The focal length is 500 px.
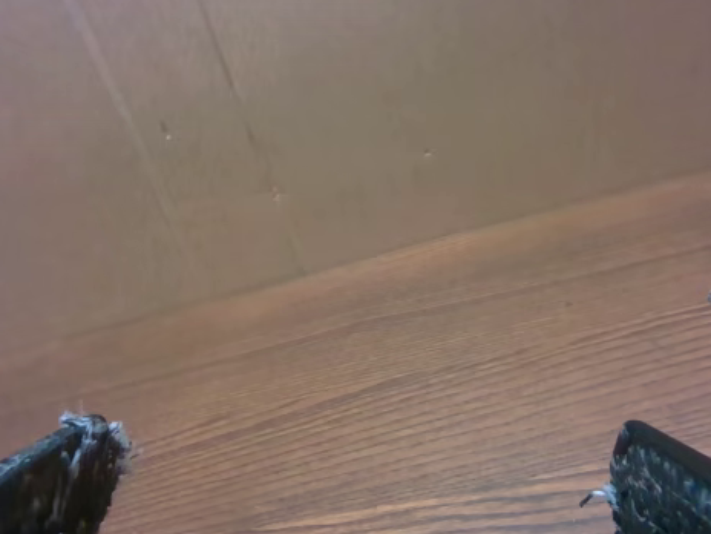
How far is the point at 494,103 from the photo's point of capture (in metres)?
0.56

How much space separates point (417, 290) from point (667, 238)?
0.806ft

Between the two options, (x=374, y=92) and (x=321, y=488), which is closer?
(x=321, y=488)

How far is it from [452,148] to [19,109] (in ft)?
1.70

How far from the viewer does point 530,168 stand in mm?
584

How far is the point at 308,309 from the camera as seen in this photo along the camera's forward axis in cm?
57.3

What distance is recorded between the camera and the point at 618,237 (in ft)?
1.61

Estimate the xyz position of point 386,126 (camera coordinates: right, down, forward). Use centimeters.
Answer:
(3.7, -16.3, 57.7)

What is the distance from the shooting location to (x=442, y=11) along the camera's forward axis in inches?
20.45

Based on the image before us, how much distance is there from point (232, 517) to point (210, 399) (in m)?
0.15

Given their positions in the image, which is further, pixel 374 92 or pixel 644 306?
pixel 374 92

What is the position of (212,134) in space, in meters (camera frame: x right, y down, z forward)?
(-0.170, -0.158, 0.596)

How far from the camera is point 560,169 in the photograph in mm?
582

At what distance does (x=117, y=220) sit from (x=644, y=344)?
60.9 centimetres

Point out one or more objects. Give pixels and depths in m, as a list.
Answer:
- cardboard wall (345, 112): 0.573 m

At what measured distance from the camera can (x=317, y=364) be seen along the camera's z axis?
18.39 inches

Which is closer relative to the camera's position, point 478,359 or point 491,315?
point 478,359

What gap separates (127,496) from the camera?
0.39 meters
